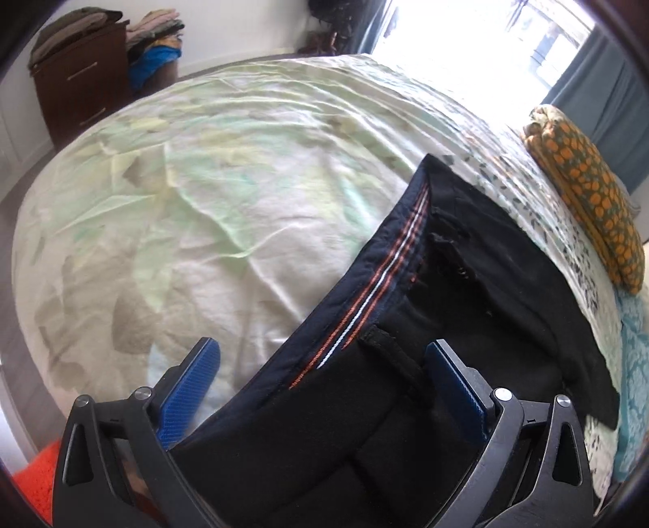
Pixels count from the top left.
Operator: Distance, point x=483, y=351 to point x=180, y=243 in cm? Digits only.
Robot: 21.3
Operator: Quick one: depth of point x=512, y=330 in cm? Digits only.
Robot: 15.6
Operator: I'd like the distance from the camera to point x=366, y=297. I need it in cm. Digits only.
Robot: 14.2
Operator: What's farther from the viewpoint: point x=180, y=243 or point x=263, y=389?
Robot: point x=180, y=243
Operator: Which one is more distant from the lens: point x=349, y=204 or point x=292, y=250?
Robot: point x=349, y=204
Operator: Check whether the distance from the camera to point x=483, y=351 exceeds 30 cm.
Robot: no
